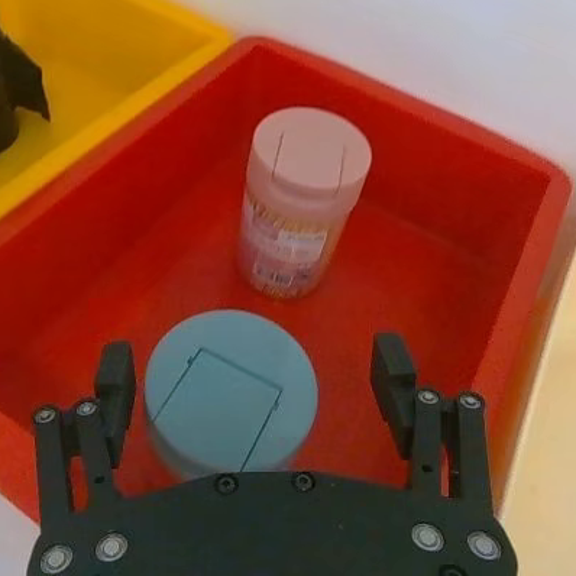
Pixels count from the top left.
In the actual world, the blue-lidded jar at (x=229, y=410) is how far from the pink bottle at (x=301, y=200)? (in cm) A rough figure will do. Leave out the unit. 10
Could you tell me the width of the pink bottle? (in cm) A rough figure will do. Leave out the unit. 4
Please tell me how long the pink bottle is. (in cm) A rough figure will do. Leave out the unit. 9
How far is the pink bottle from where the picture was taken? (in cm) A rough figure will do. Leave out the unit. 22
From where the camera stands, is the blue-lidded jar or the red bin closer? blue-lidded jar
